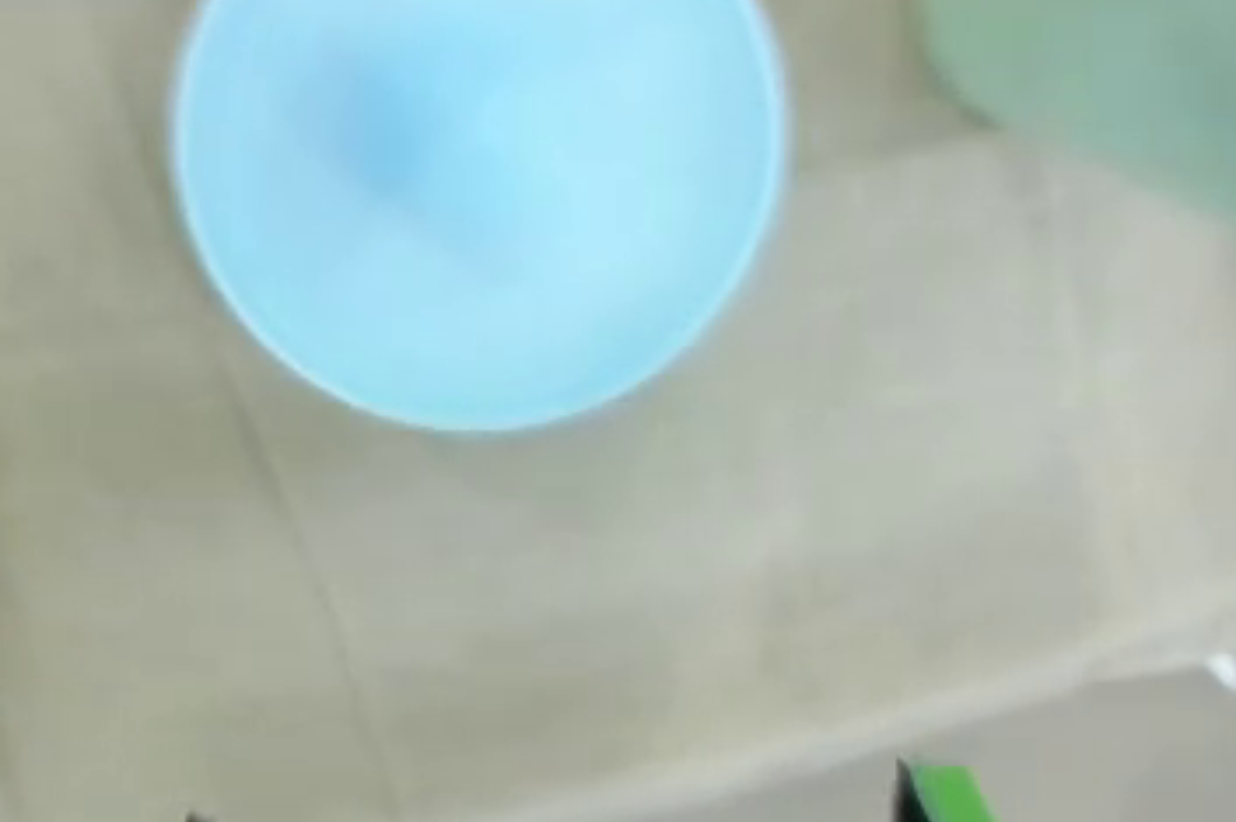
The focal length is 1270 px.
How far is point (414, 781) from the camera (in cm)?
33.8
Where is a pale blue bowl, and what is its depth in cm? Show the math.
Pixel: (477, 127)
Endpoints: (173, 131), (782, 131)
Size in the image = 782 - 173 = 609 px
Physical size ~ 12.5 cm
Depth = focal length * physical size / size in the image = 1270 * 12.5 / 609 = 26.1 cm
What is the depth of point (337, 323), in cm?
26.1
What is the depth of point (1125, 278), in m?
0.32
